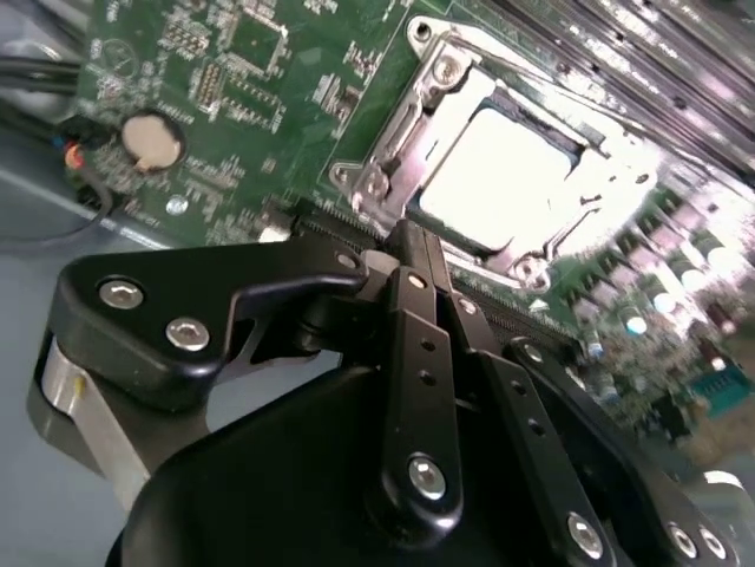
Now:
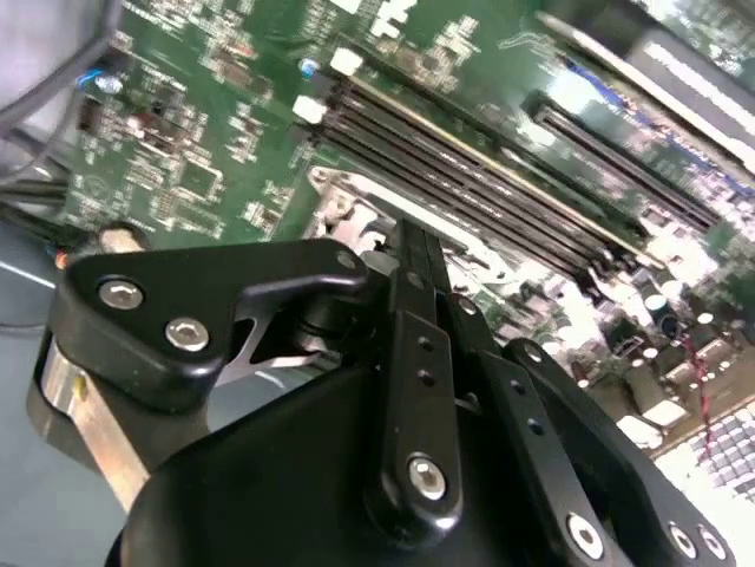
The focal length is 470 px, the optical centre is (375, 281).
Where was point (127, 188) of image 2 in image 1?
[160, 57]
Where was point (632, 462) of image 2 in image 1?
on the gripper
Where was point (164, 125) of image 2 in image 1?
out of view
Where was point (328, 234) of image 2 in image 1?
[426, 116]
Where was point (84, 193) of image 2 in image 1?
[102, 65]
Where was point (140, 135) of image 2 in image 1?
out of view
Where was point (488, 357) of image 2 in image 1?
on the gripper
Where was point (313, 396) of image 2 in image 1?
on the gripper
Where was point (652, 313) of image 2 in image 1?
out of view
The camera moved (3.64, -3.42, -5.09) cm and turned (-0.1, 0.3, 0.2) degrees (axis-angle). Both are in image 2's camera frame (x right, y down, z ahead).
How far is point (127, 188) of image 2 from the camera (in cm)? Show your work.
Same point in image 1: (160, 57)
Lens distortion: small
With the camera's turn undone = (160, 57) rotated by (0.1, -0.3, -0.2) degrees = (156, 56)
Disparity in y = 56 - 188 = -132 px
Pixels from centre = 56 - 281 = -225 px
Depth = (focal length × move down - pixels from centre × move ahead) / disparity = (470 × (-3.42) - (-225) × (-5.09)) / (-132) = (-1607.4 - 1145.25) / (-132) = -2752.65 / (-132) = 20.9 cm
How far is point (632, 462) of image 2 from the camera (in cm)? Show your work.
Same point in image 1: it moves with the camera, so can't triangulate
Depth ≈ 9.0 cm
